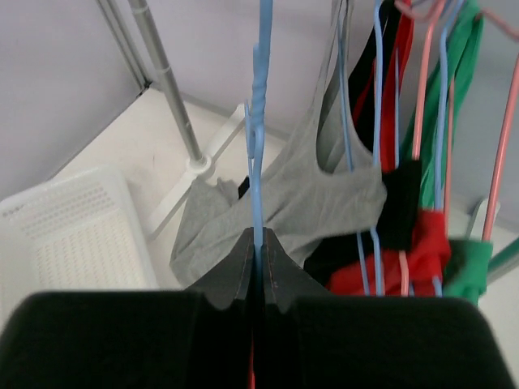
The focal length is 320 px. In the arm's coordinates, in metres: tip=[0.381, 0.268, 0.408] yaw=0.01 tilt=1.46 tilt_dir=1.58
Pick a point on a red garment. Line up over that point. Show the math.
Red garment: at (427, 258)
Spot straight below the gripper: (280, 351)
Offset right in the picture ≈ 0.101 m
Offset up in the picture ≈ 0.008 m
Picture right, in the arm's axes = (cos(yaw), sin(yaw)) = (cos(0.01), sin(0.01)) = (1.000, 0.010)
Picture up, in the arm's axes = (-sin(yaw), cos(yaw)) = (-0.010, 1.000)
Move = offset right · picture right + offset up · picture up = 0.101 · (1.000, 0.010) + 0.008 · (-0.010, 1.000) = (0.101, 0.009) m
New position = tip + move = (0.381, 0.268) + (0.101, 0.009) = (0.482, 0.277) m
Length of the move = √(0.101² + 0.009²) = 0.101 m
Lined up already (within 0.02 m)? 0.101 ≥ 0.02, so no
